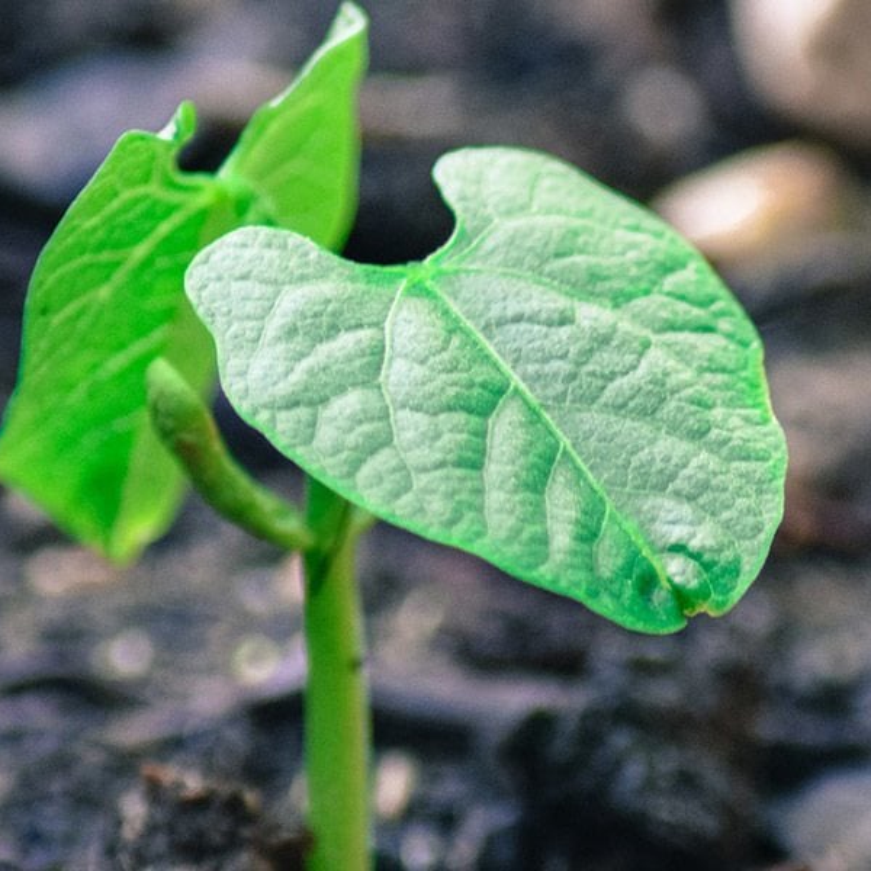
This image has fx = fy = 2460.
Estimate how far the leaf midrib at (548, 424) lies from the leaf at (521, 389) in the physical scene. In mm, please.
3 millimetres
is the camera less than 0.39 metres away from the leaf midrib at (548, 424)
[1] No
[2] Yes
2
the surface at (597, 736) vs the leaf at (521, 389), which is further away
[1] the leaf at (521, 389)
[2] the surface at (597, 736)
2
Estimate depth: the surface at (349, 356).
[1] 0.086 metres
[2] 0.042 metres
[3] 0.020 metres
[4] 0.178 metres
4
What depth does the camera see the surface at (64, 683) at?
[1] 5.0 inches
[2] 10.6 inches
2
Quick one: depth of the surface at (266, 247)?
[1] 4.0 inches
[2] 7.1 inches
2
